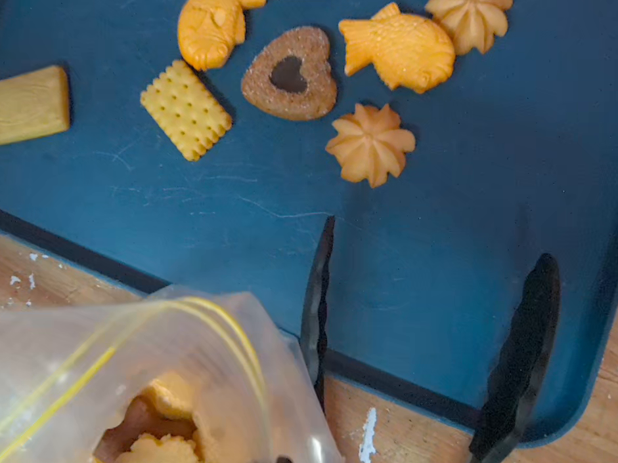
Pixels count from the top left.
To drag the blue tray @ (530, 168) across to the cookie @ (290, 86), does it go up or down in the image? Up.
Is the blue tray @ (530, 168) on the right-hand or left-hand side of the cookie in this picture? Right.
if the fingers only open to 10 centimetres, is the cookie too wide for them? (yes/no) No.
